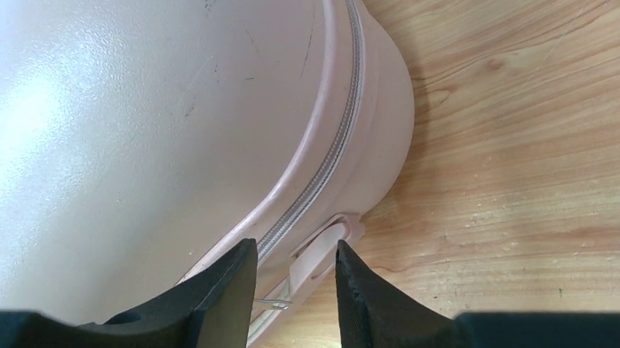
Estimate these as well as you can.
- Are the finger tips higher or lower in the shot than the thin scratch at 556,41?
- lower
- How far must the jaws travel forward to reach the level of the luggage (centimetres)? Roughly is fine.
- 4cm
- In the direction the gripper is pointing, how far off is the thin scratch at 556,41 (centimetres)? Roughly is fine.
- 13cm
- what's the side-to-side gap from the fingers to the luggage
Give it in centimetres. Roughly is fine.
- left by 5cm
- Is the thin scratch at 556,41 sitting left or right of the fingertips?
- right
